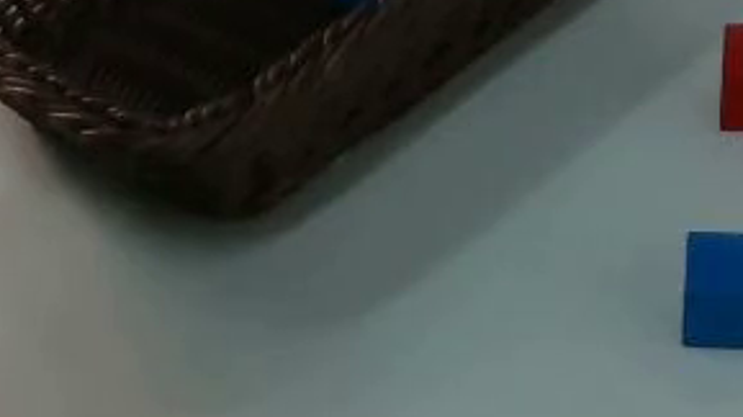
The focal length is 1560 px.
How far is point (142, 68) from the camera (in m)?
0.620
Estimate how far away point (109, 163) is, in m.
0.572
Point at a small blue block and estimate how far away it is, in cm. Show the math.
Location: (731, 266)
Opposite edges: (727, 346), (733, 235)
Apparent size = √((733 - 727)² + (346 - 235)²) = 111 px
Actual size ≈ 3.6 cm
Distance = focal length × actual size / apparent size = 1560 × 3.6 / 111 = 50.6 cm
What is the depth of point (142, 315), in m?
0.543
